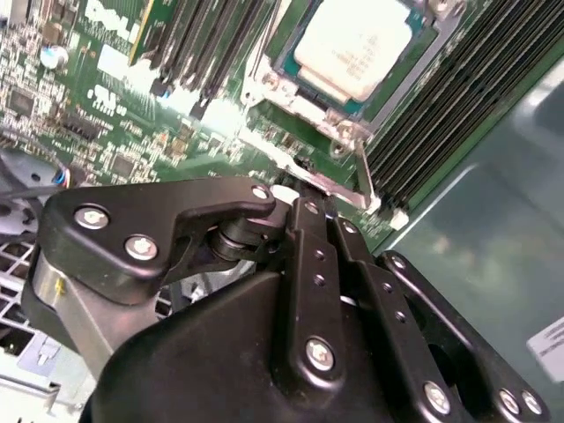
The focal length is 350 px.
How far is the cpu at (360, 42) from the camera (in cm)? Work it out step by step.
Physical span: about 4.3 cm
Edges: (314, 15), (395, 62)
Span in the image = sqrt((395 - 314)^2 + (62 - 15)^2) = 94 px
Distance from the camera = focal length * physical span / span in the image = 350 * 4.3 / 94 = 16.0 cm
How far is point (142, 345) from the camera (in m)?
0.059
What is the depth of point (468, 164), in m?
0.193
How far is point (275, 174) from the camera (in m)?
0.205
